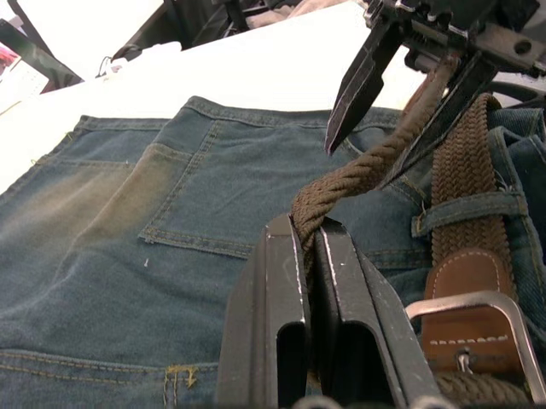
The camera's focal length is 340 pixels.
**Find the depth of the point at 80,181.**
33.3 centimetres

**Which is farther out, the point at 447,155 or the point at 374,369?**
the point at 447,155

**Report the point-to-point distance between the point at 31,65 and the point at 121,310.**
93.3 centimetres

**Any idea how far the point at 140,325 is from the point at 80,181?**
19.9 centimetres

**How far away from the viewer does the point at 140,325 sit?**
19.8 centimetres

